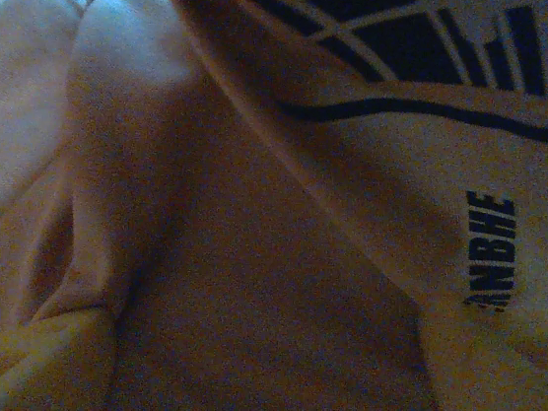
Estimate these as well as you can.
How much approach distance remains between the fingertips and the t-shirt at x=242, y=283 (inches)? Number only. 0.3
